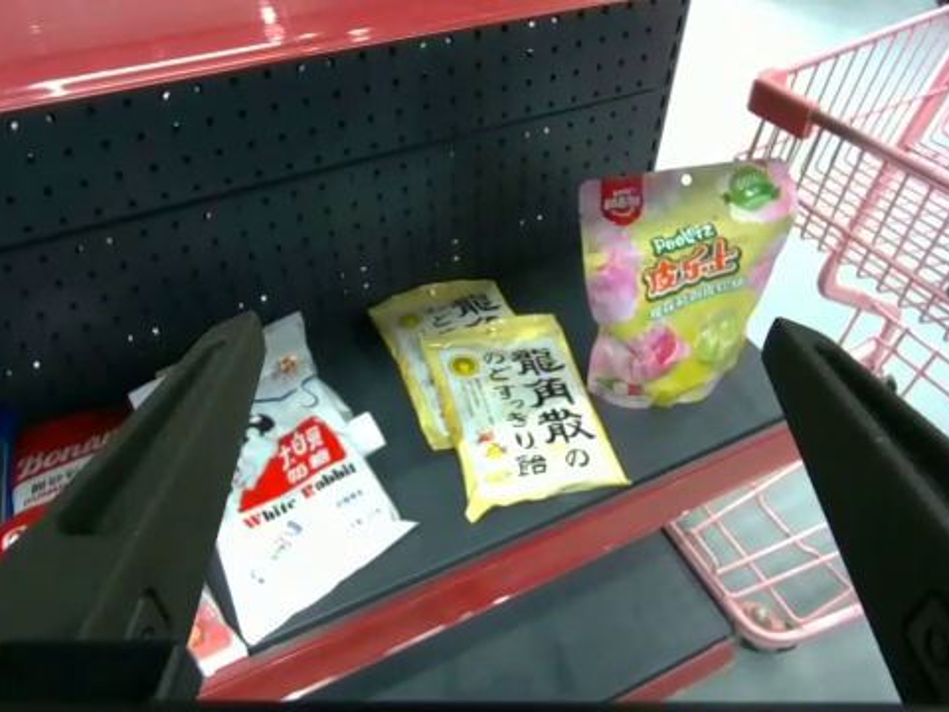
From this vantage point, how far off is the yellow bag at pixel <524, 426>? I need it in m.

Roughly 0.53m from the viewpoint.

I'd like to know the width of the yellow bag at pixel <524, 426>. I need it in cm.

Maybe 12cm.

